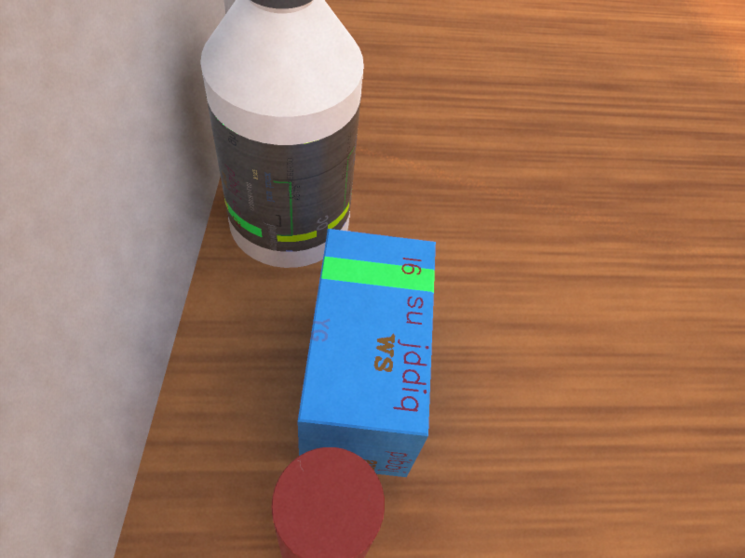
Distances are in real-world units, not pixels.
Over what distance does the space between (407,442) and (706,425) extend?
0.16 meters

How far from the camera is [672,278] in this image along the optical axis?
0.34m

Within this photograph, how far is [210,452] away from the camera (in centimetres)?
27.1

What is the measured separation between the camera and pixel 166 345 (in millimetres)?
285

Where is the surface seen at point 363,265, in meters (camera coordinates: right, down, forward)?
(-0.004, -0.006, 0.259)

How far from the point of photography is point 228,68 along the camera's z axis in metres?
0.23

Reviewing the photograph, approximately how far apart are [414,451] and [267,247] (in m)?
0.13

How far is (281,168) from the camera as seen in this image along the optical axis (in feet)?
0.85

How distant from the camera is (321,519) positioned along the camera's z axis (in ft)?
0.62

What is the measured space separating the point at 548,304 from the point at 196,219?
0.19 meters

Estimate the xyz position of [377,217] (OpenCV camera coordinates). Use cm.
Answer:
(0.3, -3.5, 34.9)

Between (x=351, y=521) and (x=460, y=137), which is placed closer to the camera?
(x=351, y=521)

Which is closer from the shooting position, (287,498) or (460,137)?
(287,498)

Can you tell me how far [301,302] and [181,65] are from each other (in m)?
0.12

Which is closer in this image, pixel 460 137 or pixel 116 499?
pixel 116 499

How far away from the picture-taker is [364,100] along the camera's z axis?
1.308ft

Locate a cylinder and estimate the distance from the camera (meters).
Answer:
(327, 505), 0.193 meters

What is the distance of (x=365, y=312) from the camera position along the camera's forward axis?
247 mm
